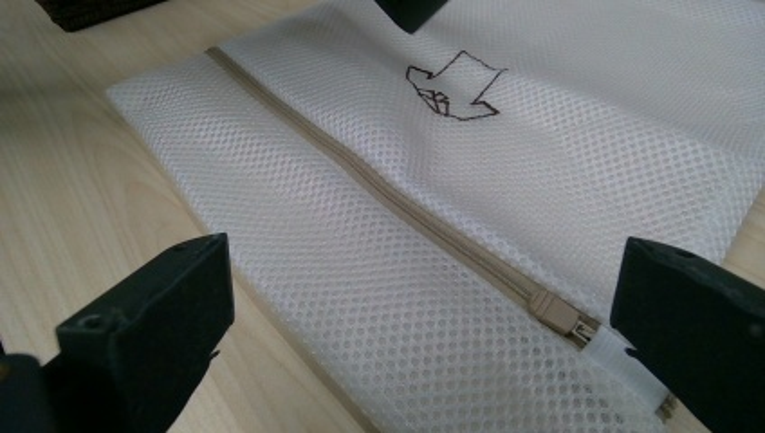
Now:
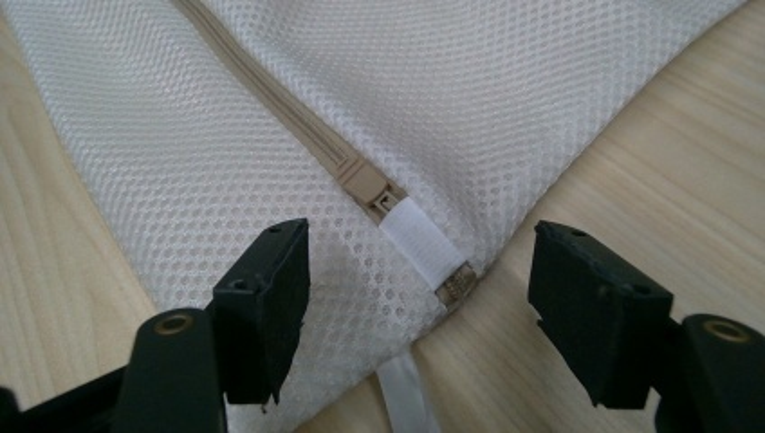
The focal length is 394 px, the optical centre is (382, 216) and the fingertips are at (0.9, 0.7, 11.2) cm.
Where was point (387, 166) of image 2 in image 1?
[574, 299]
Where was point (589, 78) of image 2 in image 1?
[703, 212]
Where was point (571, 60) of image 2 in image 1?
[681, 196]
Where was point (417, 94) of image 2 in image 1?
[555, 225]
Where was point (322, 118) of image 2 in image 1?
[496, 254]
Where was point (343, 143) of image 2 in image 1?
[521, 273]
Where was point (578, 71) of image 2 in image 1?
[692, 206]
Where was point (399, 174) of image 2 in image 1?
[588, 305]
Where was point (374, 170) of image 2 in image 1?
[564, 303]
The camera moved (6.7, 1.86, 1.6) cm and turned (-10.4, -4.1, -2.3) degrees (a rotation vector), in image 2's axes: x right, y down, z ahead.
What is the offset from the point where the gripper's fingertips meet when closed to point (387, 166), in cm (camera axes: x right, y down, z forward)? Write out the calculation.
In image 1: (574, 299)
Lens distortion: small
Without the rotation = (574, 299) rotated by (10.4, 4.1, 2.3) degrees = (603, 236)
Parallax in x = 603 - 387 = 216 px
Pixels from centre = 603 - 382 = 221 px
Depth = (focal length * move right - pixels from centre * move ahead) / parallax = (394 * 6.7 - 221 * 1.6) / 216 = (2639.8 - 353.6) / 216 = 2286.2 / 216 = 10.6 cm
Right of the camera = (x - centre x) * depth / focal length = (387 - 382) * 10.6 / 394 = 0.1 cm
Down from the camera = (y - centre y) * depth / focal length = (166 - 216) * 10.6 / 394 = -1.3 cm
Offset = (right, down, depth) - fingertips = (0.1, -1.3, 10.6) - (0.9, 0.7, 11.2) = (-0.8, -2.0, -0.6) cm
Between the fingers? no
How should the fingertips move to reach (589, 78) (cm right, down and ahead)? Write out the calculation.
In image 1: (703, 212)
Lens distortion: small
Without the rotation = (703, 212) rotated by (10.4, 4.1, 2.3) degrees = (760, 152)
Parallax in x = 760 - 589 = 171 px
Pixels from centre = 760 - 382 = 378 px
Depth = (focal length * move right - pixels from centre * move ahead) / parallax = (394 * 6.7 - 378 * 1.6) / 171 = (2639.8 - 604.8) / 171 = 2035 / 171 = 11.9 cm
Right of the camera = (x - centre x) * depth / focal length = (589 - 382) * 11.9 / 394 = 6.3 cm
Down from the camera = (y - centre y) * depth / focal length = (78 - 216) * 11.9 / 394 = -4.2 cm
Offset = (right, down, depth) - fingertips = (6.3, -4.2, 11.9) - (0.9, 0.7, 11.2) = (5.4, -4.9, 0.7) cm
Between the fingers? no
